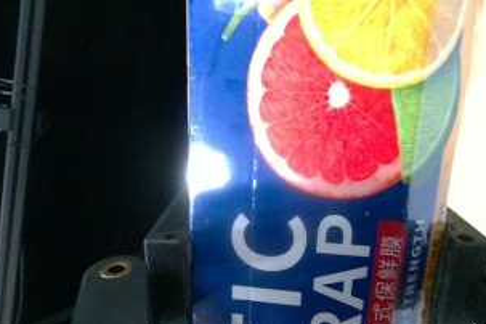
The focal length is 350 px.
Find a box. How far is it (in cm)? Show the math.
Pixel: (321, 122)
Edge pixels: (190, 192), (445, 192)
Apparent span = 445 - 190 = 255 px
True span ≈ 5.4 cm
Distance = focal length · true span / apparent span = 350 · 5.4 / 255 = 7.4 cm
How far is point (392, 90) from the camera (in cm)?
6.7
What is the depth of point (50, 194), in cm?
84.4
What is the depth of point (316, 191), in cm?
7.2
